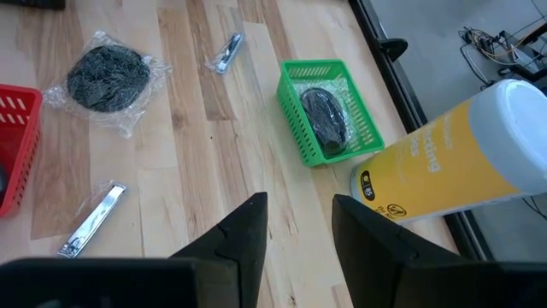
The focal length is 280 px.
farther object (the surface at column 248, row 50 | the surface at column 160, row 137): the surface at column 248, row 50
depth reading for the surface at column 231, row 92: 0.393 m
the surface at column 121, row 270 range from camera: 0.035 m
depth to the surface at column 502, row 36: 3.010 m
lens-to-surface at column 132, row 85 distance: 0.335 m
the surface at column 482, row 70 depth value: 2.719 m
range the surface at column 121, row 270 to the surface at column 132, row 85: 0.351 m
